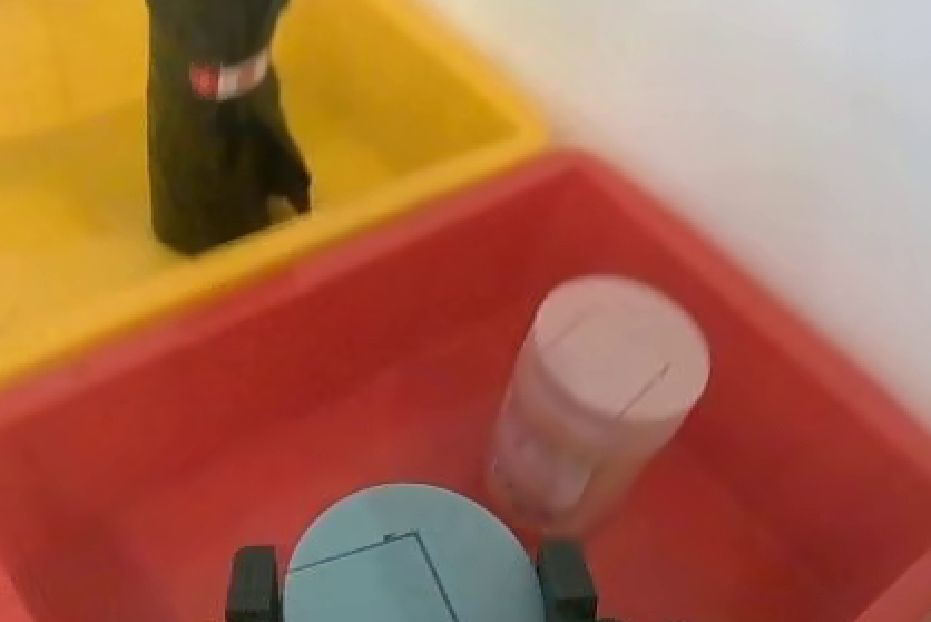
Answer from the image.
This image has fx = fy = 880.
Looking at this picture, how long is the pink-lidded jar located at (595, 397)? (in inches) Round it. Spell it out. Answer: three inches
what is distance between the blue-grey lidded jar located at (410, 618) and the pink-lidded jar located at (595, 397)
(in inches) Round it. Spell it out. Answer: four inches
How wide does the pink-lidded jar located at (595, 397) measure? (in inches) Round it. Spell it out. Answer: two inches
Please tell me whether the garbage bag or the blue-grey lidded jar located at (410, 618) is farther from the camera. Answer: the garbage bag
